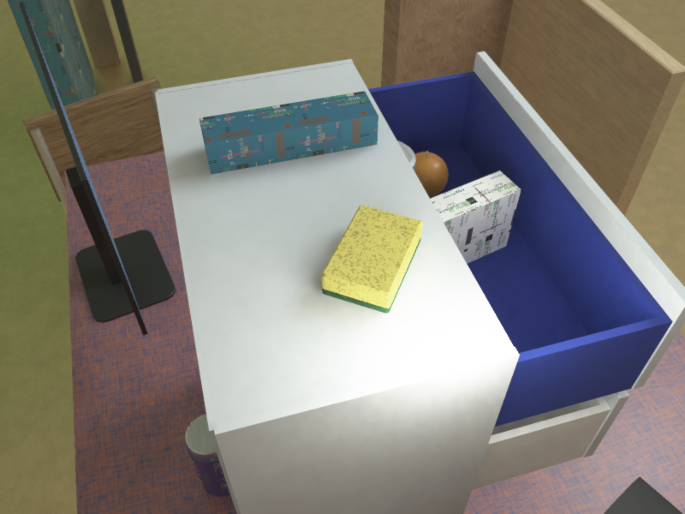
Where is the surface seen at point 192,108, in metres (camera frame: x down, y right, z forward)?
(-0.169, -0.171, 0.724)

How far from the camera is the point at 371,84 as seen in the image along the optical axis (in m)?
3.52

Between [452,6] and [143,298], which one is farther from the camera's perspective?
[452,6]

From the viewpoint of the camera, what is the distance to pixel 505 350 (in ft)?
1.64

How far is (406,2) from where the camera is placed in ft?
7.23

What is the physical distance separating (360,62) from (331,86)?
3.06 metres

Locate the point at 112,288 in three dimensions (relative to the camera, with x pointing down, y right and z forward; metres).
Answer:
(0.065, -0.477, 1.324)

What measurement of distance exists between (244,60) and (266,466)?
3482mm

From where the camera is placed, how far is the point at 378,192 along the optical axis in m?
0.63

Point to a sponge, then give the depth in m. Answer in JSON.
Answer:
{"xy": [372, 259], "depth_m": 0.532}

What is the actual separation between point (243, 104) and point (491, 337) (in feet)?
1.31

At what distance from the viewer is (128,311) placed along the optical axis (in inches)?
50.55

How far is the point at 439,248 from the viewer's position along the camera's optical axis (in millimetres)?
575

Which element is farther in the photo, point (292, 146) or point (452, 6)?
point (452, 6)

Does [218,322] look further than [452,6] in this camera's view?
No

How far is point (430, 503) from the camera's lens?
26.74 inches

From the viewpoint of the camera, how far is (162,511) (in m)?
1.02

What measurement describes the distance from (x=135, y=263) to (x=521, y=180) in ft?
2.96
